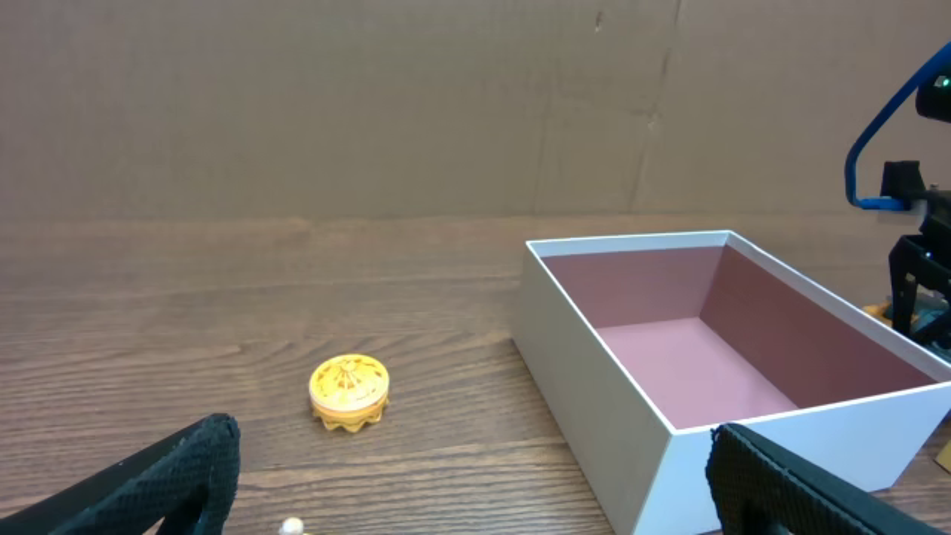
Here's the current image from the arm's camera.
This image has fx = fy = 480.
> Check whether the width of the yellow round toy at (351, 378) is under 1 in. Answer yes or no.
No
